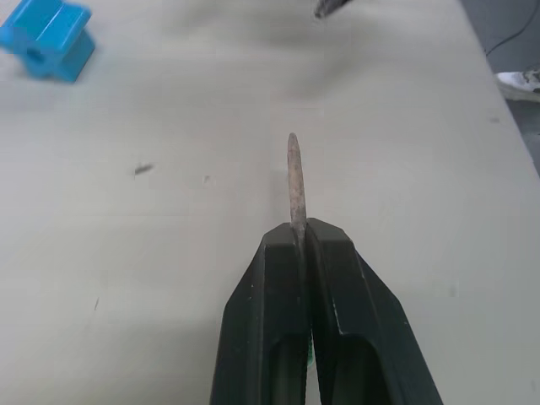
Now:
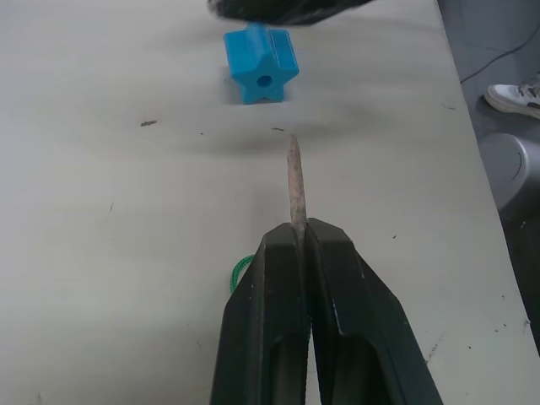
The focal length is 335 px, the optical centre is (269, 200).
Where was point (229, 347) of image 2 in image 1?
on the gripper
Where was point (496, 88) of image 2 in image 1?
[500, 76]
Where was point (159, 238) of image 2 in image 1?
[171, 297]
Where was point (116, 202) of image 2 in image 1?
[118, 256]
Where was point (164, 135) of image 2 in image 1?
[168, 172]
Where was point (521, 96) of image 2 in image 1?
[526, 83]
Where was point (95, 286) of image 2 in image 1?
[101, 363]
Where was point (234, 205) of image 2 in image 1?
[253, 249]
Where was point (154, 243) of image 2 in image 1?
[166, 303]
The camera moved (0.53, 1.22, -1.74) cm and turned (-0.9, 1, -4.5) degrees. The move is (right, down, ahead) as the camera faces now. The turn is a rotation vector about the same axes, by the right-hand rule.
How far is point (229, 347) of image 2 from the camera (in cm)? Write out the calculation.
In image 1: it moves with the camera, so can't triangulate
Depth ≈ 6.1 cm
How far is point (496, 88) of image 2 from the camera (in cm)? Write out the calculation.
In image 1: (500, 76)
Lens distortion: small
Corrected for the turn = (500, 76) rotated by (0.9, -1, 4.5) degrees = (502, 90)
Disparity in x = 502 - 496 = 6 px, too small to triangulate
Depth ≈ 106.0 cm
